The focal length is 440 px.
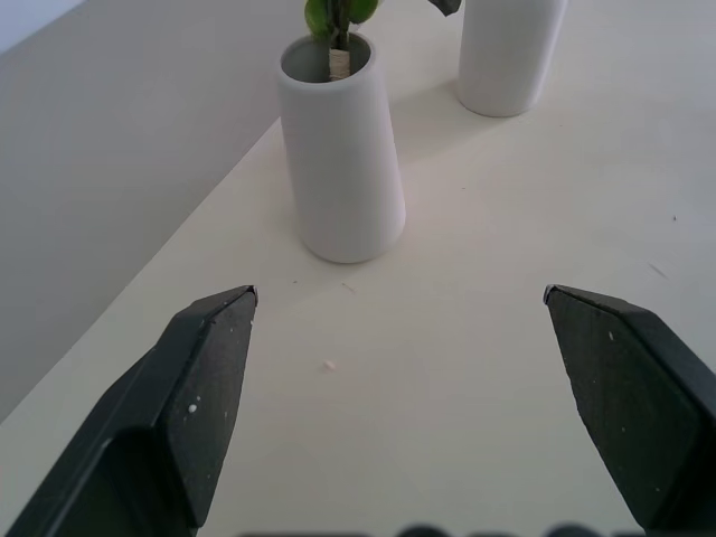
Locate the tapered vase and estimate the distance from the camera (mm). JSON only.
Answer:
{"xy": [341, 168], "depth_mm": 251}

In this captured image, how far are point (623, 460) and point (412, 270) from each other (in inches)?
9.57

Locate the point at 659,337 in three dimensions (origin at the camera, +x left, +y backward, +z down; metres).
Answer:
(-0.048, -0.070, 0.010)

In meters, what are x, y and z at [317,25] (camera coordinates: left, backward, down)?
(0.022, -0.231, -0.131)

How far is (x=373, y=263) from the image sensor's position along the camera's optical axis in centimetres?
32.2

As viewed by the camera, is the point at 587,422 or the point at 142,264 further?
the point at 142,264

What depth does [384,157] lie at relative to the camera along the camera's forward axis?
264 millimetres

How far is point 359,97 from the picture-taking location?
0.733 ft

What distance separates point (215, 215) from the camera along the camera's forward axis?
0.364 metres

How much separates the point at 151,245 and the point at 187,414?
13.03 inches

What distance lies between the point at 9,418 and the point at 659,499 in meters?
0.366

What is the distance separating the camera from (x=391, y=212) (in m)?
0.298

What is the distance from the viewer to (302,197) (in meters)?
0.278

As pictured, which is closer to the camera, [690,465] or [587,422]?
[690,465]

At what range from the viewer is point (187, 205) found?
1.230ft

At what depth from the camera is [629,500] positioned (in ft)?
0.241

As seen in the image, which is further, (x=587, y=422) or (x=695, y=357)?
(x=587, y=422)

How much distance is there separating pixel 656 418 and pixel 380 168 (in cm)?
22.0
